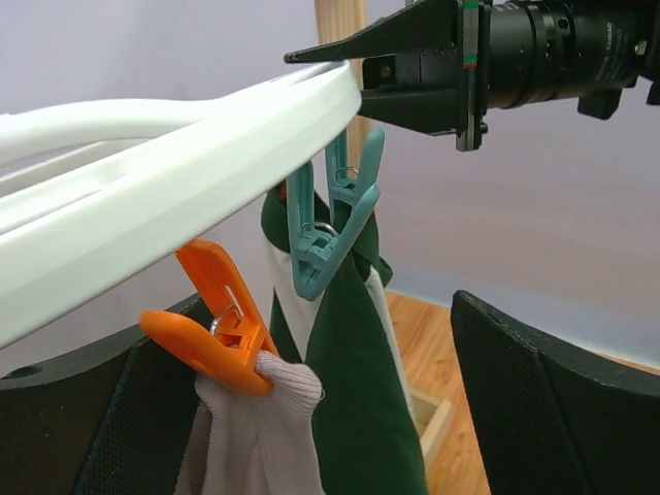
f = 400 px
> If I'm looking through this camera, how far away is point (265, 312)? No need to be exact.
0.71 metres.
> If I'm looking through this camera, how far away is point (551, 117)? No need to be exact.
0.62 metres.
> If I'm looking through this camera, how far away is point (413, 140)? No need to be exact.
0.74 metres.
